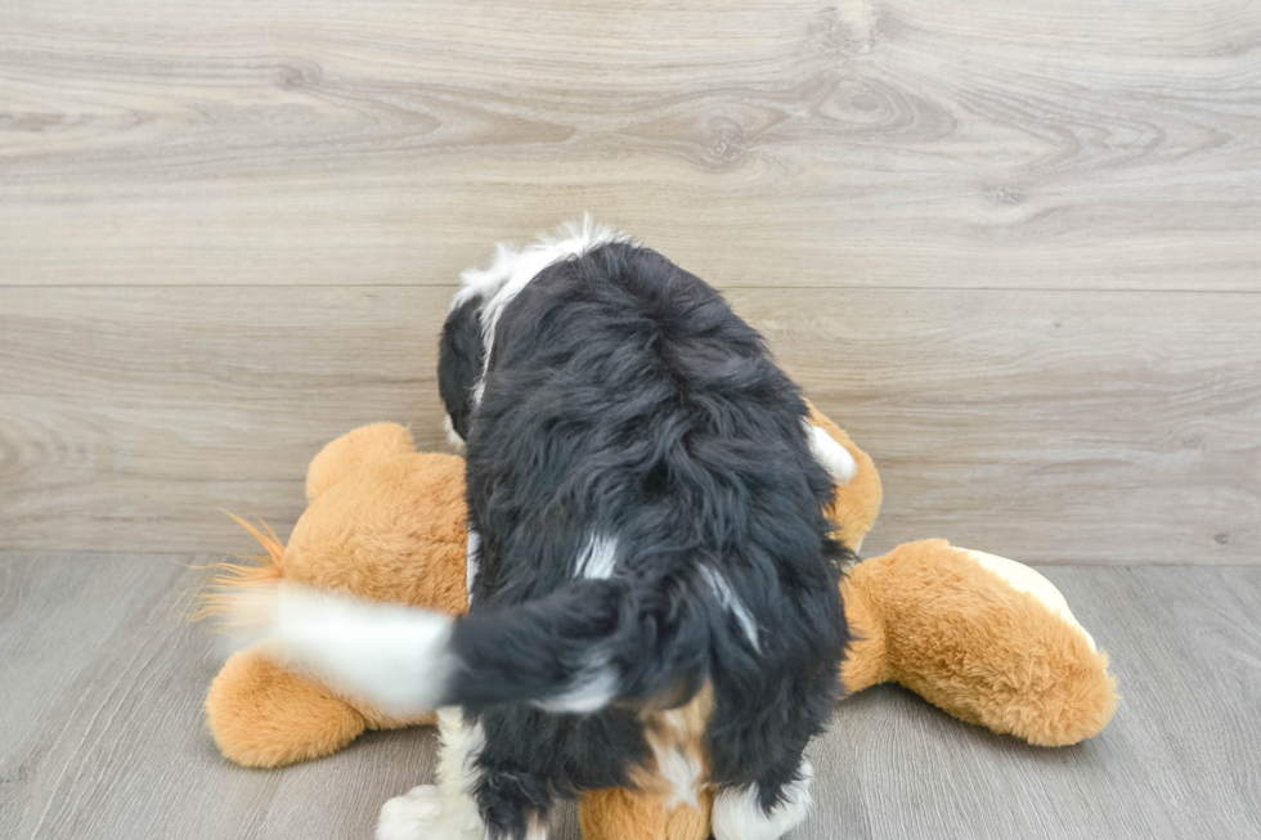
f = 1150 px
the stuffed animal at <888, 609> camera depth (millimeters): 575
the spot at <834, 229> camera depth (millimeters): 637
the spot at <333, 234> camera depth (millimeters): 644
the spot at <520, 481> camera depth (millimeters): 430
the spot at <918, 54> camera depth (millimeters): 608
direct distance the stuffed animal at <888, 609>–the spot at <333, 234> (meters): 0.362
